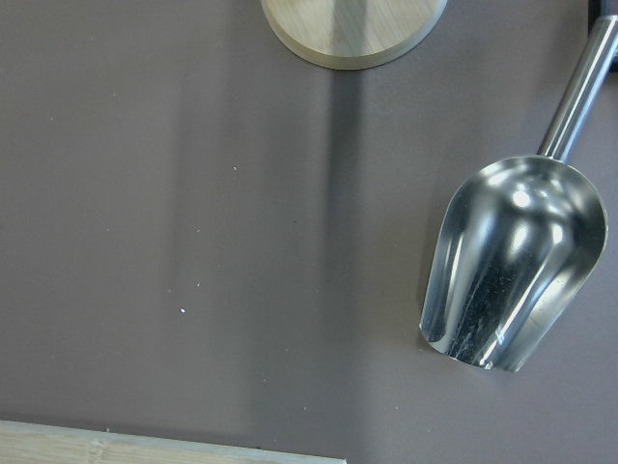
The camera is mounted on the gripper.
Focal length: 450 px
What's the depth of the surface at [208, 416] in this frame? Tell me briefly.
The camera is separated from the surface at [208, 416] by 34.3 centimeters.
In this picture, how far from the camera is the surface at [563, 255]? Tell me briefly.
The surface at [563, 255] has a depth from the camera of 28.7 centimeters.
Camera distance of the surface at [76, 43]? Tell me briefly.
Relative to the camera, the surface at [76, 43] sits at a depth of 38.7 centimeters.
